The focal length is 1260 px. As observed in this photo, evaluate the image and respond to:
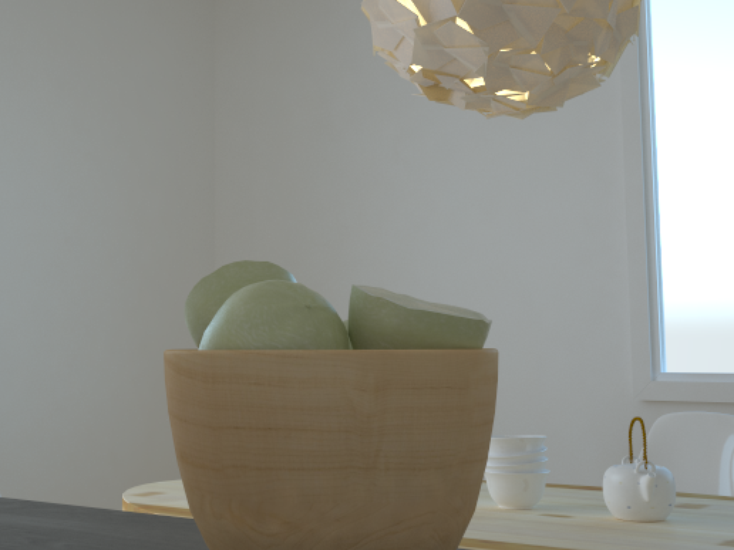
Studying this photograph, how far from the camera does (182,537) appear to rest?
3.13 feet

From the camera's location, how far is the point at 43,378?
182 inches

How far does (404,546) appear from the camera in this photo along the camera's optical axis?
28.0 inches

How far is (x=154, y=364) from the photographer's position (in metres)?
5.13

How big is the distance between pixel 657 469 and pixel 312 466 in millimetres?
2126

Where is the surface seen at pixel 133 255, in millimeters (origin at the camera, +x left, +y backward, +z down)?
(946, -5040, -79)

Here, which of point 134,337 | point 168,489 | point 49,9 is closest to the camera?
point 168,489

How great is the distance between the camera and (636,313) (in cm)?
437

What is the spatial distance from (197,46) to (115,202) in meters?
0.88

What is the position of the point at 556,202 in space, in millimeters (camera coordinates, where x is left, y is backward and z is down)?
(-678, -4599, -264)

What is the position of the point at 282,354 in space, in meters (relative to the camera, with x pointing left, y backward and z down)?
(0.05, -0.69, 0.04)

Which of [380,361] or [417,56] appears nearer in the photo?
[380,361]

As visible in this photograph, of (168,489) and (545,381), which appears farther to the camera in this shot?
(545,381)

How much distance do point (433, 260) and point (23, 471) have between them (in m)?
1.72

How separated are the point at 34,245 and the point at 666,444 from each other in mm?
2349

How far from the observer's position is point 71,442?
4.73m

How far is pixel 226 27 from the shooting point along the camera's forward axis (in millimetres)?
5491

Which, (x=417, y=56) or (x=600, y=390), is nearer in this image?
(x=417, y=56)

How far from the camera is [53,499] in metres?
4.65

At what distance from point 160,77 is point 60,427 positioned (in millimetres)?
1524

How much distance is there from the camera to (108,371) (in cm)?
491

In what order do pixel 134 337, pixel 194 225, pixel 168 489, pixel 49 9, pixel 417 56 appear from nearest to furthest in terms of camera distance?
pixel 417 56
pixel 168 489
pixel 49 9
pixel 134 337
pixel 194 225

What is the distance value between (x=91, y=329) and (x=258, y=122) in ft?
3.87
